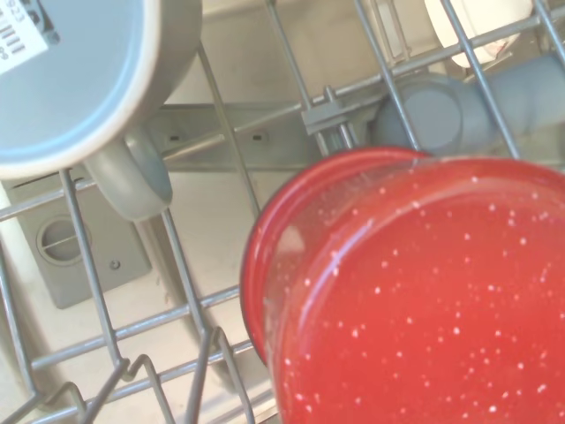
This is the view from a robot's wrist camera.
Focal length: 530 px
Relative to the camera, the grey mug near [79, 79] sits at a depth of 0.118m.
Between the point at [77, 335] and the point at [221, 34], the one closer to the camera is the point at [77, 335].
Looking through the camera, the point at [72, 261] is about 0.412m away.
Seen from the camera, the point at [434, 198] lies at a depth of 0.093m.
The distance from the camera to the point at [143, 349] is 0.457m.
